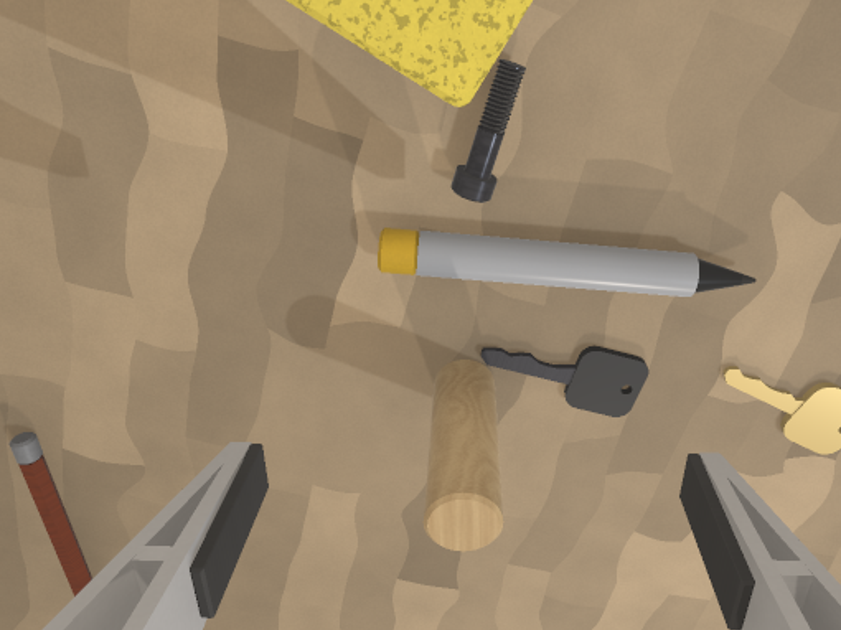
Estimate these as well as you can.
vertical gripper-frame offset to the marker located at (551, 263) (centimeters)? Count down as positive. -1.1
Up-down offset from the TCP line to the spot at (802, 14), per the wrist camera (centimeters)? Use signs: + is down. -7.9
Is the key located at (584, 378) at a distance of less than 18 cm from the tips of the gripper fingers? yes
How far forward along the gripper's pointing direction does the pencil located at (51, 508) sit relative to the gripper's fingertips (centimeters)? 8.0
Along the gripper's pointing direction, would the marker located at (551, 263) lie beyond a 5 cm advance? yes
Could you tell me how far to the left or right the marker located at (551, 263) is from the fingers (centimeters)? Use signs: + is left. -2.2
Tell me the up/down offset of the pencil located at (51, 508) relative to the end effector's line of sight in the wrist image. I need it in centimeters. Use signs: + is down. +9.2
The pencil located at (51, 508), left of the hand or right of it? left
